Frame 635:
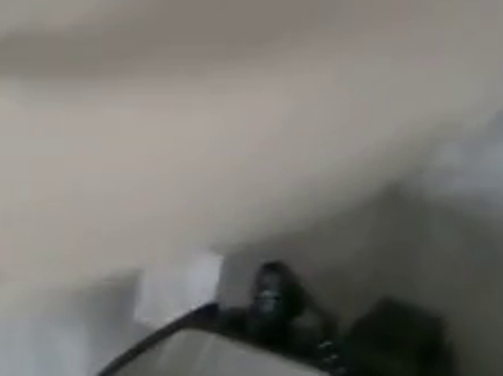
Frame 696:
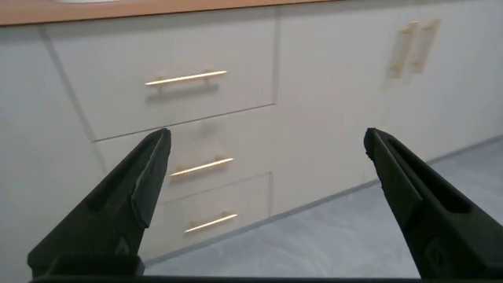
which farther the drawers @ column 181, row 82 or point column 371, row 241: point column 371, row 241
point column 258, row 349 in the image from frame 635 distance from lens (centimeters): 52
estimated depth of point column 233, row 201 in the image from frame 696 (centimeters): 77
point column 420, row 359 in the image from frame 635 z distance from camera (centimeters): 53
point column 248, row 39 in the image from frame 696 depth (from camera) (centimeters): 51
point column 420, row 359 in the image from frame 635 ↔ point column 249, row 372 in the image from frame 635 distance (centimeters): 12
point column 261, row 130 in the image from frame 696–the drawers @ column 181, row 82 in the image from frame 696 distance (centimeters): 24
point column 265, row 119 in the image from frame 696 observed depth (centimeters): 64
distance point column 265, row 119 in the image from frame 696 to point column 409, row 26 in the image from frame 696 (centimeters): 45
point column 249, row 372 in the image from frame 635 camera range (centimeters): 53
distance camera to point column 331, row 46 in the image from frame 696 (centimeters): 60
